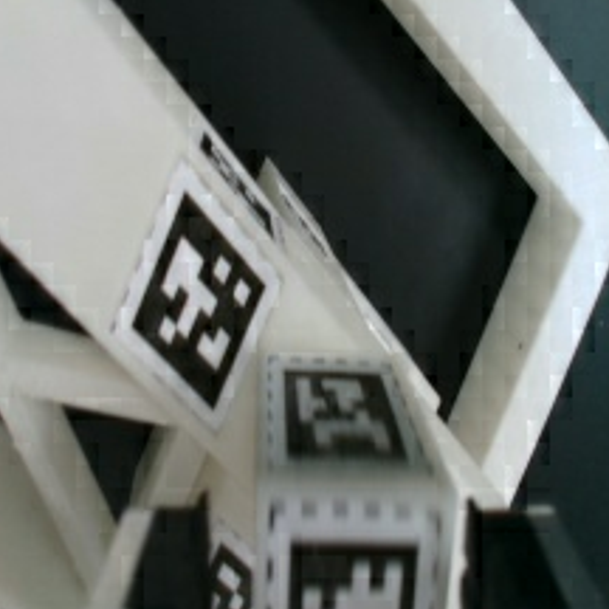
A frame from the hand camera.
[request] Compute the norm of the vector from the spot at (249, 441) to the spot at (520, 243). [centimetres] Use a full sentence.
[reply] Measured point to point, the spot at (249, 441) and the spot at (520, 243) are 16.9 cm apart.
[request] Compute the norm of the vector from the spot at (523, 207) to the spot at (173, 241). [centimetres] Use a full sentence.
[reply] Measured point to point, the spot at (523, 207) and the spot at (173, 241) are 18.2 cm apart.
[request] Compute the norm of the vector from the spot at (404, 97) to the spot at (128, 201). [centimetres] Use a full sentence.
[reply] Measured point to point, the spot at (404, 97) and the spot at (128, 201) are 13.9 cm apart.
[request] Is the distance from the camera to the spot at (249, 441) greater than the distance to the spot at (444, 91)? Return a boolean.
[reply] false
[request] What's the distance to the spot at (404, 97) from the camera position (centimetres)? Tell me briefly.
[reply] The spot at (404, 97) is at a depth of 19.4 cm.
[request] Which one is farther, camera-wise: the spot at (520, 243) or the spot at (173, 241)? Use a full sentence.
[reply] Seen from the camera, of the spot at (520, 243) and the spot at (173, 241) the further one is the spot at (520, 243).
